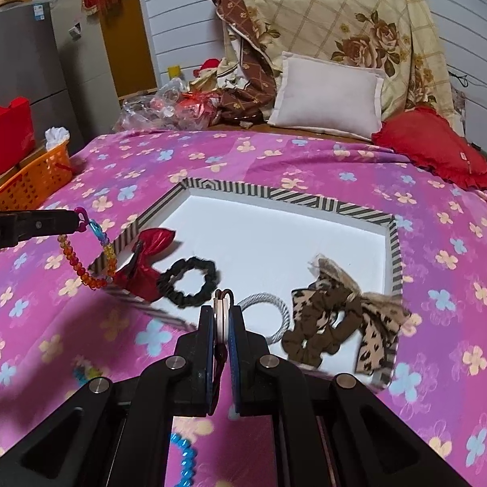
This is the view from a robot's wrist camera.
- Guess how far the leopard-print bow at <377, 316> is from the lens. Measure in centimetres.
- Approximately 16.9 cm.
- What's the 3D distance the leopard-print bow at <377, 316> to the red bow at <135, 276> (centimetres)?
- Around 25.5 cm, point to point.
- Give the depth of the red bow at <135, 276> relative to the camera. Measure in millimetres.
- That's 278 mm.
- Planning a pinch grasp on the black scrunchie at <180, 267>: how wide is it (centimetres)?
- 6.6 cm or so.
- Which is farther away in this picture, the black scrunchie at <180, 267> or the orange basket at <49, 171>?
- I think the orange basket.
